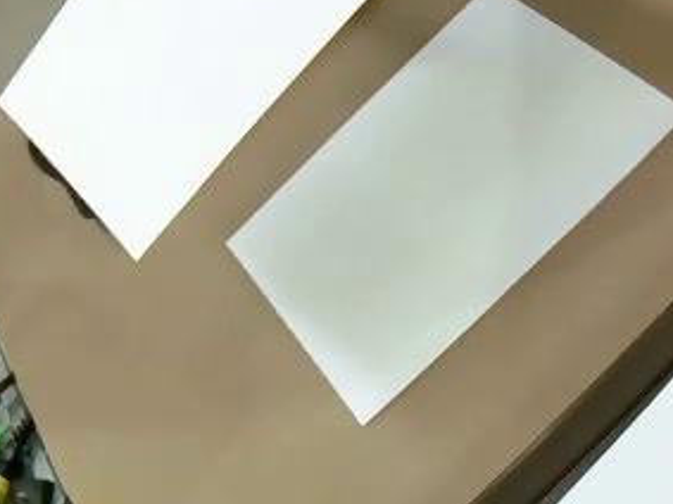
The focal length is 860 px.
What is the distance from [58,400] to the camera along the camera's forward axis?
2.320ft

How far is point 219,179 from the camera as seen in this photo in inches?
28.29

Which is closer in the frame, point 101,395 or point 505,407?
point 505,407

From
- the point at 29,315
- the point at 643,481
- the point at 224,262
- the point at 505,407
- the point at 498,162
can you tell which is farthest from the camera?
the point at 29,315

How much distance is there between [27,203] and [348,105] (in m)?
0.38

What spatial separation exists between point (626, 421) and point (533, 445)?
0.180ft

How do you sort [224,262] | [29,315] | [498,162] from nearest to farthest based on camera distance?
[498,162]
[224,262]
[29,315]

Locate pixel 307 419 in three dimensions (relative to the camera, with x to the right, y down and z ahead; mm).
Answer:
(-19, 112, 569)

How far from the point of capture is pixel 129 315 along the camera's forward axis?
0.70 m

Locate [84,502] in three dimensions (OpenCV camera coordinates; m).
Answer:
(-0.202, 0.196, 0.642)

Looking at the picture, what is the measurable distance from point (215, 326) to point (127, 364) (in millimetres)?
90

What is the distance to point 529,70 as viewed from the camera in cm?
60.4

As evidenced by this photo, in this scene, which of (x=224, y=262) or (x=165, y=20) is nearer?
(x=165, y=20)

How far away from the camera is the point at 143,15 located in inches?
18.50

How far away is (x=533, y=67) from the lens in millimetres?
603

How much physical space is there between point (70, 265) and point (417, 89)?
35.9 centimetres

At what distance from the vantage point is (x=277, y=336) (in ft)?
2.02

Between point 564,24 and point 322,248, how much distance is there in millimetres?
244

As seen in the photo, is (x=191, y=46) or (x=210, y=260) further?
(x=210, y=260)

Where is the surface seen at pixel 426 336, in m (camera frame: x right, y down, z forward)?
(0.058, 0.054, 0.552)

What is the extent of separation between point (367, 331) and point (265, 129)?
22.6cm

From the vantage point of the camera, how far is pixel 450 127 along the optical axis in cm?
61.8

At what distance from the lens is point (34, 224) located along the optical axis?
2.740 ft
